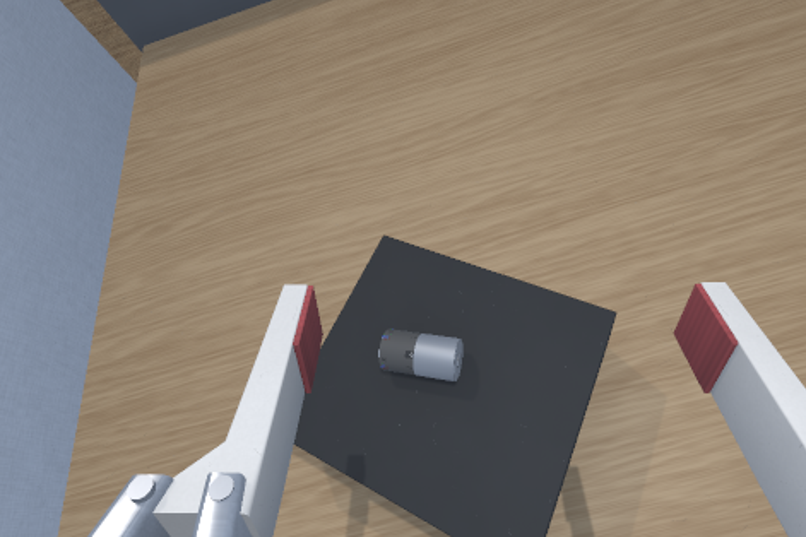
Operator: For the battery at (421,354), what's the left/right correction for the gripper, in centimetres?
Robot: left: 2.0 cm
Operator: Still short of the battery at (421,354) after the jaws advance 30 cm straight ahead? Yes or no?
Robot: no
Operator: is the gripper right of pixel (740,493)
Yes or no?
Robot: no
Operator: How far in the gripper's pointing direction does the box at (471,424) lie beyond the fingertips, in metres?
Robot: 0.112 m
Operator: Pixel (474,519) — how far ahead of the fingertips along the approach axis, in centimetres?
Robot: 5.4 cm
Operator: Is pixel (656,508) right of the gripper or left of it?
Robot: right
